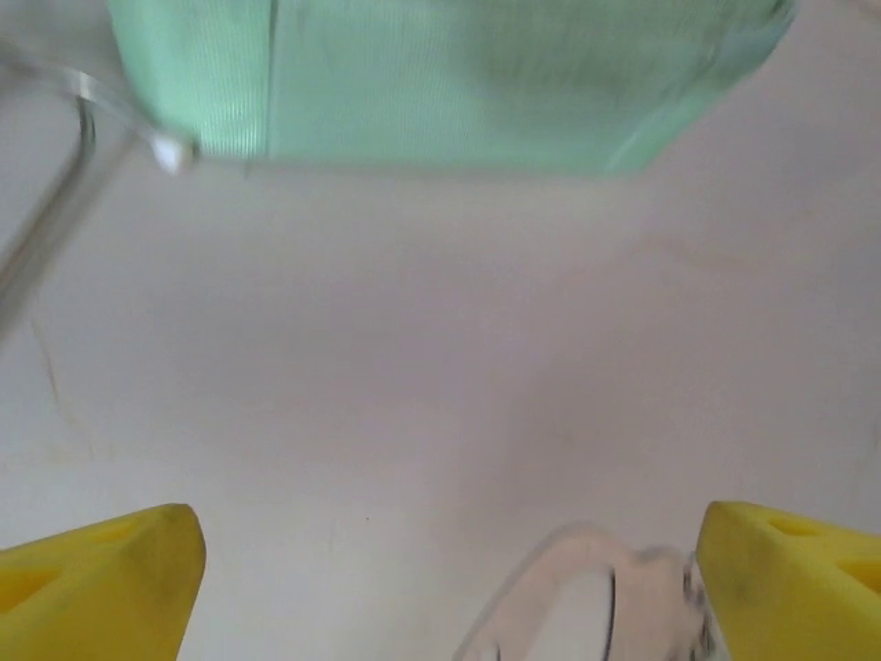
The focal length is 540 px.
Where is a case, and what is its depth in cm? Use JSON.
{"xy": [441, 83], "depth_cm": 18.5}
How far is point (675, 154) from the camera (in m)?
0.29
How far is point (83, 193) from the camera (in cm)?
18.7
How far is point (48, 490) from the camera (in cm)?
15.8
